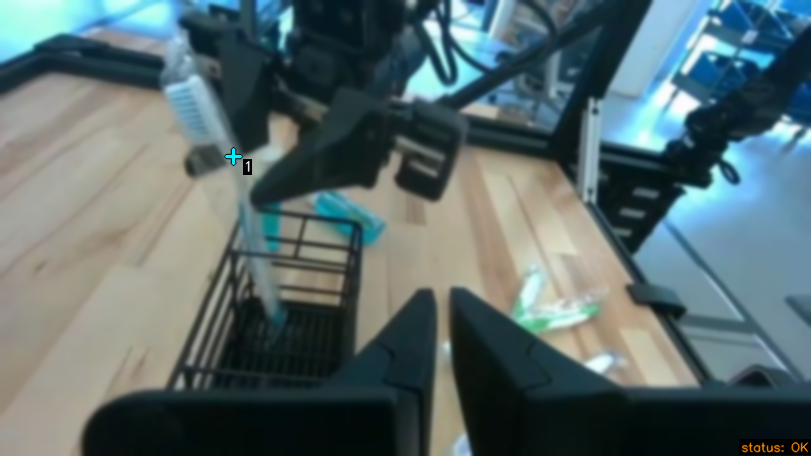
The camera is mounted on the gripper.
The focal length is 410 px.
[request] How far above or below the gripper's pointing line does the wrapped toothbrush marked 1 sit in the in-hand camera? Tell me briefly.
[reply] Just 0.9 inches up.
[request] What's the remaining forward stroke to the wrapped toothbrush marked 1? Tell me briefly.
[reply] It's 3.7 inches.
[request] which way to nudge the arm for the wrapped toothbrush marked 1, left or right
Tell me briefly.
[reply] That's left.
